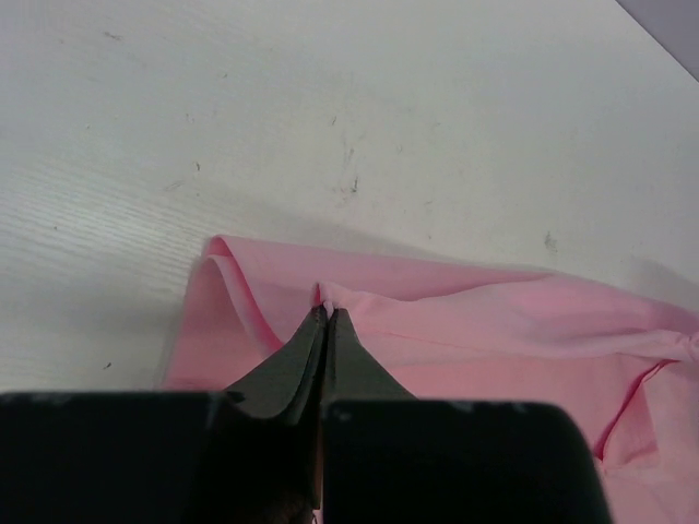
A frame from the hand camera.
Please tell me the depth of the spot at (147, 135) as seen from the camera.
8.7 inches
Please tell me the depth of the spot at (128, 258) as seen from the camera.
8.5 inches
Please tell me the depth of the spot at (57, 133) as seen from the camera.
7.9 inches
Please tell me the depth of the spot at (334, 117) as seen from the camera.
10.7 inches
